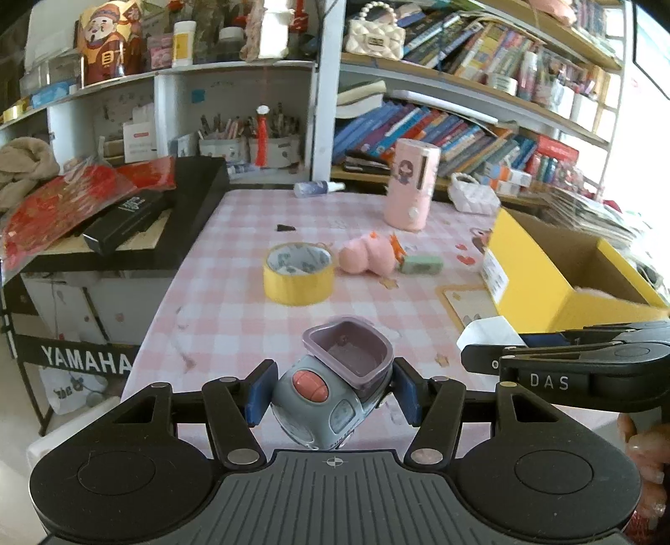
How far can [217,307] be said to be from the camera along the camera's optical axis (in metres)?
0.357

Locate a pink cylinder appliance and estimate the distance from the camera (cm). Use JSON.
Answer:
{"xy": [411, 185], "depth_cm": 52.7}

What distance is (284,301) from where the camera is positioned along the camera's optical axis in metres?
0.369

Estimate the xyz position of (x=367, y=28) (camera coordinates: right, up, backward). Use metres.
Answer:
(0.066, 0.561, -0.499)

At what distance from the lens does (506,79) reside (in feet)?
1.902

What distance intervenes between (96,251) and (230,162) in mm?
470

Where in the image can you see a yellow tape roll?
[298,273]

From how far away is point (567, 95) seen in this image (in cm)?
57.2

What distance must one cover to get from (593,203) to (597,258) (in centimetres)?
40.9

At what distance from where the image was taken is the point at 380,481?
53 millimetres

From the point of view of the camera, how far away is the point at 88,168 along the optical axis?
1.830 ft

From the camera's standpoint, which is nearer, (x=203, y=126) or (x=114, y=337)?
(x=203, y=126)

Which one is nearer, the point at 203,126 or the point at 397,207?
the point at 397,207

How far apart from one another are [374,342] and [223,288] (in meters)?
0.300

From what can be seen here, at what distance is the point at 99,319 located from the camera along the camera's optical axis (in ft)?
3.076

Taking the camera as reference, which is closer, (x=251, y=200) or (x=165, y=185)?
(x=165, y=185)

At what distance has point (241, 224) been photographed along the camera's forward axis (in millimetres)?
534

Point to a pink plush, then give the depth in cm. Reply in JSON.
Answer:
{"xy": [369, 260], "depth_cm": 42.5}

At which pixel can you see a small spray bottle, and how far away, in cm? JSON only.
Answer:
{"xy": [318, 189], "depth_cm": 66.5}

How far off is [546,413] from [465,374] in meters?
0.256

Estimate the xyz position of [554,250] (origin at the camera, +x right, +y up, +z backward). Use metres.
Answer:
(0.371, 0.066, -0.439)

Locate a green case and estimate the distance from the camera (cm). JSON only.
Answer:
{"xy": [421, 265], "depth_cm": 45.0}

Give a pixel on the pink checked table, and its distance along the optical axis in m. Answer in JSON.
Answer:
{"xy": [235, 319], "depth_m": 0.343}
